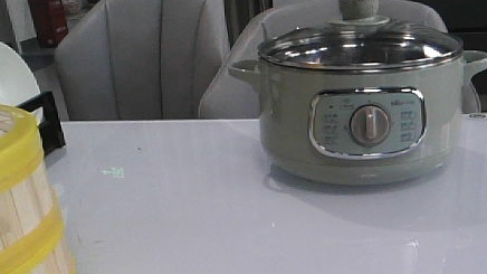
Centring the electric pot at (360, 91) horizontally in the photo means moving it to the left.
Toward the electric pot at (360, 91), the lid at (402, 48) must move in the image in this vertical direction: down.
